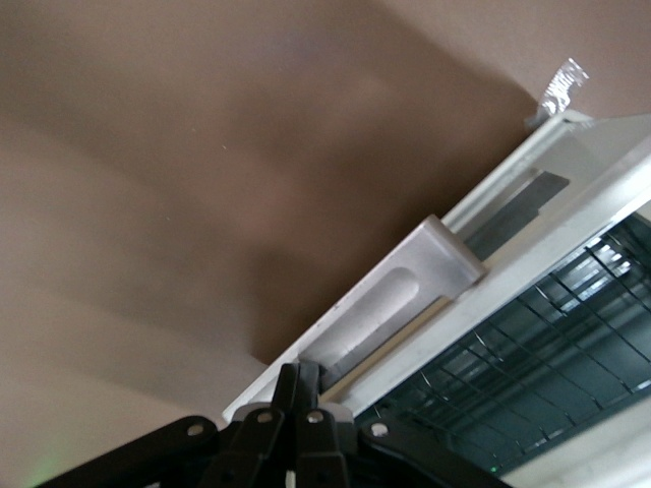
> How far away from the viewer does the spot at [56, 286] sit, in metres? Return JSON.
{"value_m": 0.31}
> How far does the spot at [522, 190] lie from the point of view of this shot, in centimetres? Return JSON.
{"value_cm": 25}
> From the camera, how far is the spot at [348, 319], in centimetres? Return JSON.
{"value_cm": 17}
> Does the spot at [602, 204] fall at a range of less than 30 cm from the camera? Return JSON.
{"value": true}
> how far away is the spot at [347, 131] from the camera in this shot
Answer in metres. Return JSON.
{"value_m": 0.27}
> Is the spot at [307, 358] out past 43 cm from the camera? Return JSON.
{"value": false}
